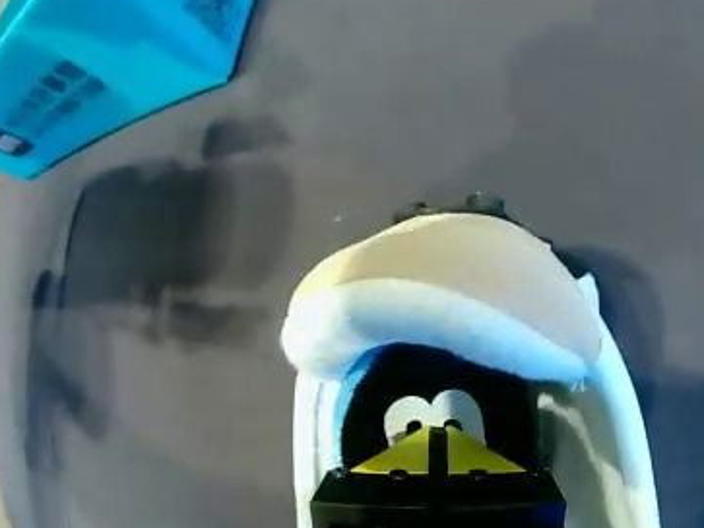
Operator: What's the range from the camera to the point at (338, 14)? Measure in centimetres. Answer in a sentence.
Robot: The camera is separated from the point at (338, 14) by 21.7 centimetres.
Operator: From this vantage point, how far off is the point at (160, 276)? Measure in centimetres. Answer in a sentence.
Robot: The z-distance from the camera to the point at (160, 276) is 24.0 centimetres.
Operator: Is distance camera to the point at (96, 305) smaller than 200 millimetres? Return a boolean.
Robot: false
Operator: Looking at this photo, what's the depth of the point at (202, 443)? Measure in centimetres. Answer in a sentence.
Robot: The estimated depth of the point at (202, 443) from the camera is 21.2 centimetres.
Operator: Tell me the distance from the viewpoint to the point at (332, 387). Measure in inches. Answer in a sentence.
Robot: Along the camera's viewing axis, the point at (332, 387) is 3.6 inches out.
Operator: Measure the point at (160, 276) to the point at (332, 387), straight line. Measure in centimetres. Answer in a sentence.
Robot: The straight-line distance between the point at (160, 276) and the point at (332, 387) is 19.1 centimetres.
